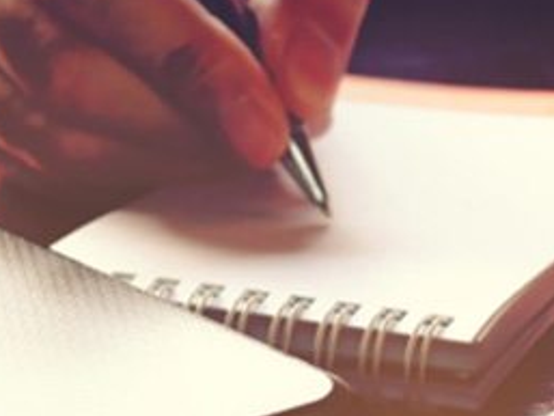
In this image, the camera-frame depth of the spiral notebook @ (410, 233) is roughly 21 inches.
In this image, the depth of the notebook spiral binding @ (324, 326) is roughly 19 inches.
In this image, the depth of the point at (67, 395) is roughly 17 inches.
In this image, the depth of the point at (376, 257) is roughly 21 inches.
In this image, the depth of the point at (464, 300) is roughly 20 inches.
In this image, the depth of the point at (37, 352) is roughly 17 inches.
